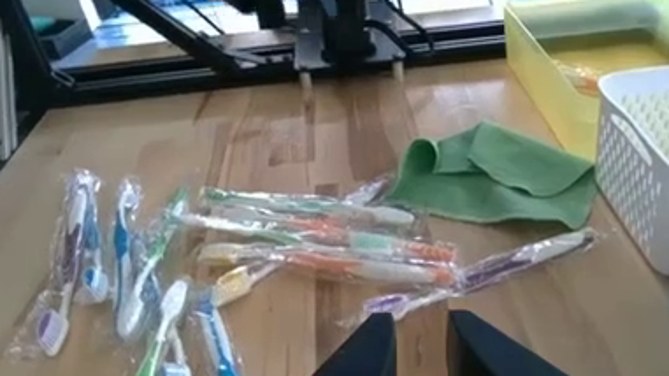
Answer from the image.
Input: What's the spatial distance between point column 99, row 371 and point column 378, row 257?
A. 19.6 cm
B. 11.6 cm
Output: A
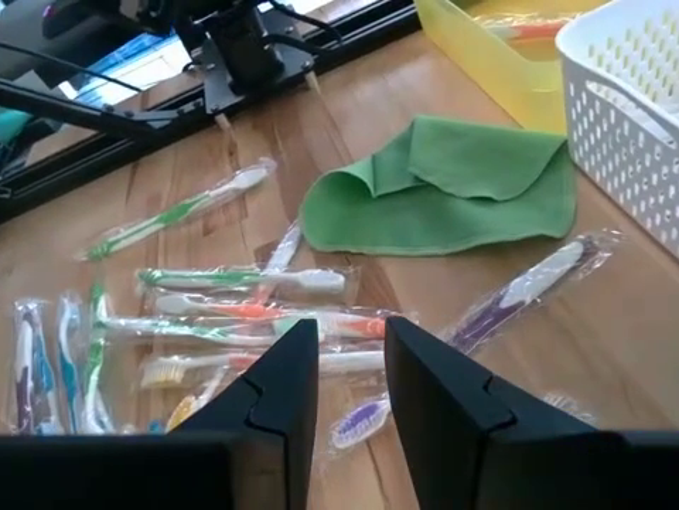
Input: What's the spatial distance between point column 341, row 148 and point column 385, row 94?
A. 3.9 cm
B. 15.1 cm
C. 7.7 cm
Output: C
